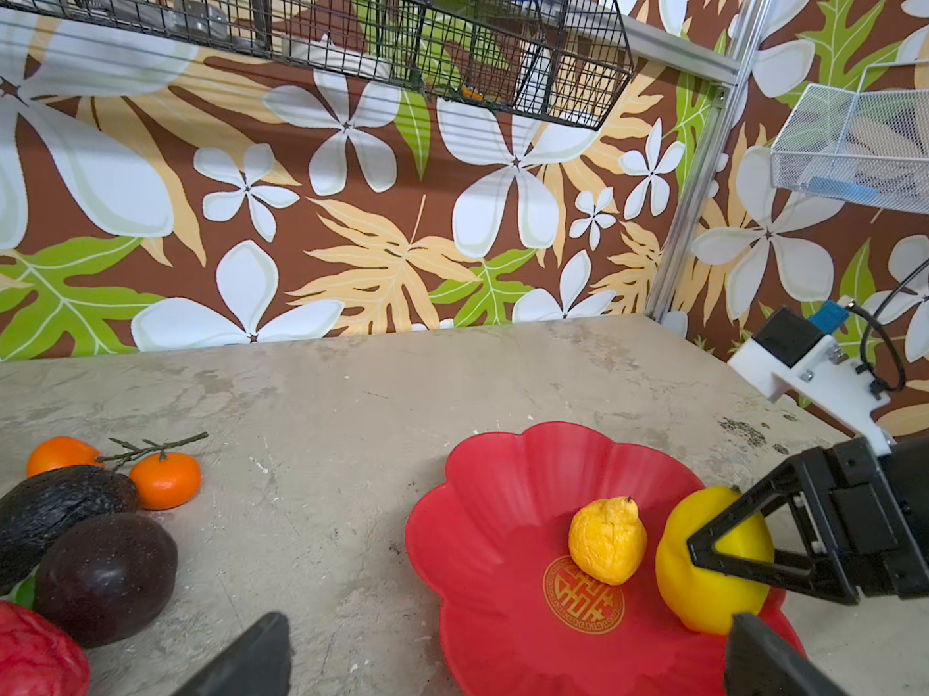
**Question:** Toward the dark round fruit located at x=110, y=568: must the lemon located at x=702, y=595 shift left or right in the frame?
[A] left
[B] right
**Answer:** A

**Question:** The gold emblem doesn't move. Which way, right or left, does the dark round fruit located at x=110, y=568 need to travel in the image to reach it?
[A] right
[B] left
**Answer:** A

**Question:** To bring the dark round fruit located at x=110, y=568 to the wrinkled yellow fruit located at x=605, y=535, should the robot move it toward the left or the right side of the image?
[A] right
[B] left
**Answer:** A

